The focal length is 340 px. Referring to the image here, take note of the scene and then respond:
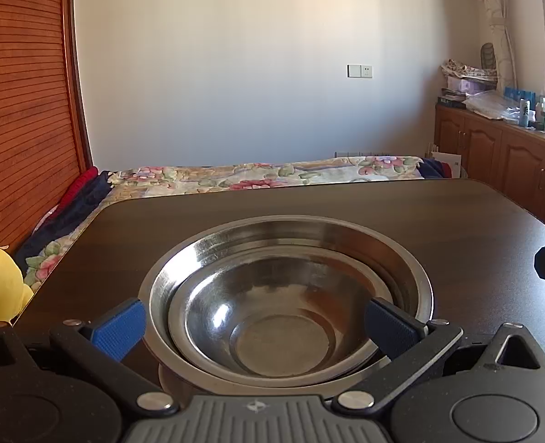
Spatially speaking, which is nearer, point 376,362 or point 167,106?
point 376,362

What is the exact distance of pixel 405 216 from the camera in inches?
17.11

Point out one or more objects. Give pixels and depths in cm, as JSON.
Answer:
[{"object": "floral cover", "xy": [254, 175], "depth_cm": 142.5}, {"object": "dark table", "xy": [483, 233], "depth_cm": 38.2}, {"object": "small steel bowl", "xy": [279, 321], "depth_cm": 21.8}, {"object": "wooden slatted wardrobe", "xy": [4, 88], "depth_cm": 68.4}, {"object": "larger steel bowl", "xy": [300, 238], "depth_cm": 23.9}]

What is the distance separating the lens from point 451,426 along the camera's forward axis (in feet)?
0.160

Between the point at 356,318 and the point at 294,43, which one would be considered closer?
the point at 356,318

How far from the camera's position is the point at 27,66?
78.2 centimetres

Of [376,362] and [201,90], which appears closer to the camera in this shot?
[376,362]

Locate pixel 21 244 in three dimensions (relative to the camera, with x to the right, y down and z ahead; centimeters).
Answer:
(-73.8, 6.7, 80.3)

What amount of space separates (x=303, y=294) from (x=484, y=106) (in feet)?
6.324

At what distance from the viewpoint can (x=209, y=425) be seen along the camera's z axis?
0.053 meters

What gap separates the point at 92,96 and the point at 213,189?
1403 millimetres

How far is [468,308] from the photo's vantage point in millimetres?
261

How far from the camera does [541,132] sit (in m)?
1.247

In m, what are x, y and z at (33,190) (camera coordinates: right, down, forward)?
(-0.749, -0.100, 0.874)

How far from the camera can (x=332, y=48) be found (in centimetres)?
197.0

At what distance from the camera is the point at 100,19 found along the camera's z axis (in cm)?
175.4

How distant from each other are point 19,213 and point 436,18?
2591 millimetres

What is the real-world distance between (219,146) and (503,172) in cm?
175.0
